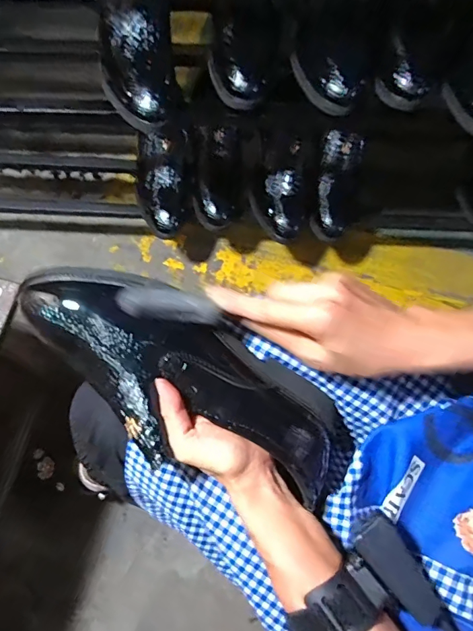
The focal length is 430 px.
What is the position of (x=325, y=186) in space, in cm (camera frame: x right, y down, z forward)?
(14.7, -21.7, 81.9)

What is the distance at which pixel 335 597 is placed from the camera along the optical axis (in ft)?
0.90

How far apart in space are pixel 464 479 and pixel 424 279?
709 mm

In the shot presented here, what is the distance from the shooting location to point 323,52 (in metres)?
0.65

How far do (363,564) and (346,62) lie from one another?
0.63 meters

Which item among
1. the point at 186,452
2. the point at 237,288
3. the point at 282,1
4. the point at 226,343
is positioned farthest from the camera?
the point at 237,288

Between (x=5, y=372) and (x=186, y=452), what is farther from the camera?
(x=5, y=372)

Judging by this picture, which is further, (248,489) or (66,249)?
(66,249)

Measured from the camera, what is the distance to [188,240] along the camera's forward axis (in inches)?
37.15

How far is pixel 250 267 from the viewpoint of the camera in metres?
0.95

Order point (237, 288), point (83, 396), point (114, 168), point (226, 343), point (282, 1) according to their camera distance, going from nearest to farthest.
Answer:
point (226, 343)
point (83, 396)
point (282, 1)
point (114, 168)
point (237, 288)

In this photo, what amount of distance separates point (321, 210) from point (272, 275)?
17.5 centimetres

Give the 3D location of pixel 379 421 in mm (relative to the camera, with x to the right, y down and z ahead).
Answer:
(119, 94, 380)

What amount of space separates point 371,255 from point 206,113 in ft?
1.68

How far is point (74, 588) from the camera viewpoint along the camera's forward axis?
69.1 cm

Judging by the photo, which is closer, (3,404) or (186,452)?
(186,452)

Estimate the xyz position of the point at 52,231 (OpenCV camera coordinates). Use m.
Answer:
(-0.405, -0.176, 0.906)

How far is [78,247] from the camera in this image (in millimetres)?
896

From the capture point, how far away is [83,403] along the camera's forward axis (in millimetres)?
384

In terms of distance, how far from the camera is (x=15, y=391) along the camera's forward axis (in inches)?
25.82

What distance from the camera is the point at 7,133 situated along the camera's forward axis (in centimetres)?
88.6

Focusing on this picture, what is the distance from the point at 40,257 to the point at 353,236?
2.206 ft

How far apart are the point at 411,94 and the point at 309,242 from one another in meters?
0.38
